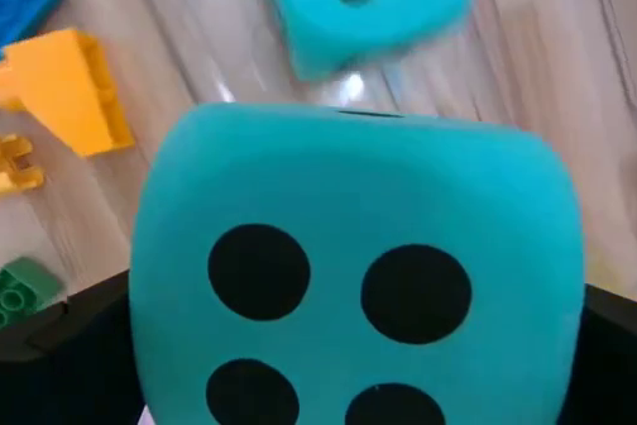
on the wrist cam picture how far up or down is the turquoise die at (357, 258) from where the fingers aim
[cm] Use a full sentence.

The end-effector-frame vertical offset from the gripper line to the turquoise die at (357, 258) comes out to 2.5 cm up.

